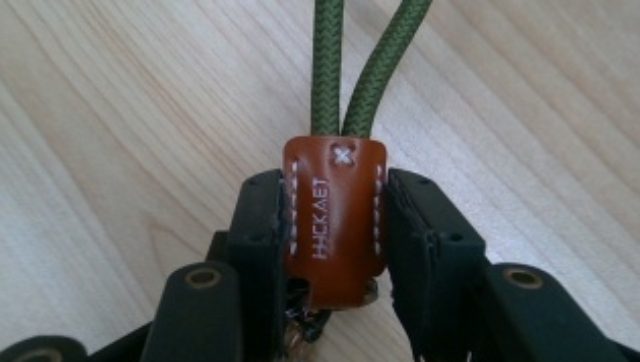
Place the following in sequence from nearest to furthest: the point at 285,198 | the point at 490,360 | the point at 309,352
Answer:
the point at 490,360 → the point at 285,198 → the point at 309,352

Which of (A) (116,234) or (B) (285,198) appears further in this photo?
(A) (116,234)

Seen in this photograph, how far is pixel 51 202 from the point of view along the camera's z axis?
137 millimetres

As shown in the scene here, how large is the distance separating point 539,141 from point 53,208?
15.6 cm

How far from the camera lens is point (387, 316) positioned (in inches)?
5.28

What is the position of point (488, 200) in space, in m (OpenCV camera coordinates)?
(0.052, 0.006, 0.140)

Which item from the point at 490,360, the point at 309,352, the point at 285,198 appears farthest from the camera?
the point at 309,352

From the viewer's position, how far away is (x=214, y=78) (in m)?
0.143

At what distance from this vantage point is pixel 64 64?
143 mm

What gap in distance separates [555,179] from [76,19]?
16.6 centimetres

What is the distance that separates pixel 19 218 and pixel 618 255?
0.188m

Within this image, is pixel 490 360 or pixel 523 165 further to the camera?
pixel 523 165

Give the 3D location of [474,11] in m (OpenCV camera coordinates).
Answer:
(0.051, -0.056, 0.148)

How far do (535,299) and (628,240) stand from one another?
96 millimetres

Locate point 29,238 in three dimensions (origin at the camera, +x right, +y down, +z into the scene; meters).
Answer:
(-0.092, 0.018, 0.135)

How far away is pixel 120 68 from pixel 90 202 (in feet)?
0.149

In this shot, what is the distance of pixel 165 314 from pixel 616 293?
13.6cm

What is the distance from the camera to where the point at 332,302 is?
3.76 inches

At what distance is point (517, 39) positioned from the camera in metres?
0.147

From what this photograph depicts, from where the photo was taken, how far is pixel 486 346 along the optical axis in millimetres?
72

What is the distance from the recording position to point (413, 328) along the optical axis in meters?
0.084

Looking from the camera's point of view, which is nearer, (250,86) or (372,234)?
(372,234)

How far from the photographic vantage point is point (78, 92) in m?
0.142
